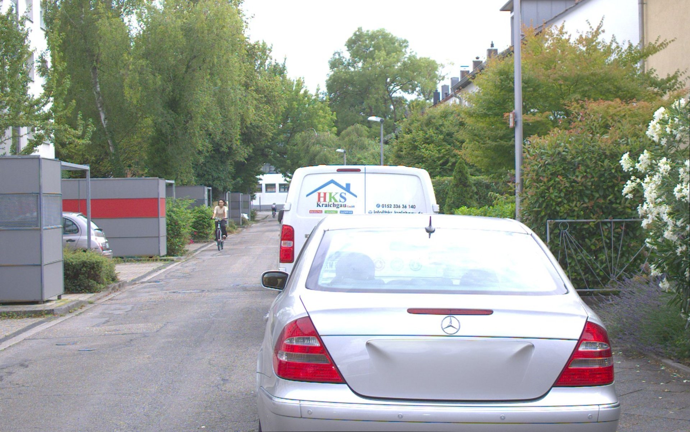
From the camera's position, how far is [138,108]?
50723 mm

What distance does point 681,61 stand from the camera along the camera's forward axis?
22555mm

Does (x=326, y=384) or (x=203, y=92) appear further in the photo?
(x=203, y=92)

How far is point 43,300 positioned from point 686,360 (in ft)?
38.0

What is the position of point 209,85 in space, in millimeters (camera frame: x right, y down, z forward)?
(-5304, -4964, 48980)

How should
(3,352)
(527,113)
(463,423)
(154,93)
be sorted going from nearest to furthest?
1. (463,423)
2. (3,352)
3. (527,113)
4. (154,93)

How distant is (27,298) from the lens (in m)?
18.9

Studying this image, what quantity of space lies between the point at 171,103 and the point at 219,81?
219 centimetres

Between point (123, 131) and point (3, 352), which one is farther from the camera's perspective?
point (123, 131)

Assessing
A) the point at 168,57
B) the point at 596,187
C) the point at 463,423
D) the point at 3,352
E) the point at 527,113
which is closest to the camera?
the point at 463,423

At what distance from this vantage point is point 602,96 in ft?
62.0

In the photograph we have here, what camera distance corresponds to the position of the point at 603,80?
18.3 m

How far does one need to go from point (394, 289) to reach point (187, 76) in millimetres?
44999

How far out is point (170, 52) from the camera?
158ft

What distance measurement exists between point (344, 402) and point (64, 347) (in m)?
8.70

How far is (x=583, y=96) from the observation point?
60.3 ft

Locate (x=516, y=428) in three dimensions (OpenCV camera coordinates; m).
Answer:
(0.76, 0.94, 5.41)

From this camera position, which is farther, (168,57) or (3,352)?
(168,57)

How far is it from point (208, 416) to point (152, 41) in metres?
41.0

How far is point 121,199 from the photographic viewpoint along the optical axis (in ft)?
115

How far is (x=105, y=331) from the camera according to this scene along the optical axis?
49.9 feet

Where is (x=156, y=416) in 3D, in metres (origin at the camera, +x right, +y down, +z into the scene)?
(-1.35, 1.47, 8.89)

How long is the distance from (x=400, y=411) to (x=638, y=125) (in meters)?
10.8
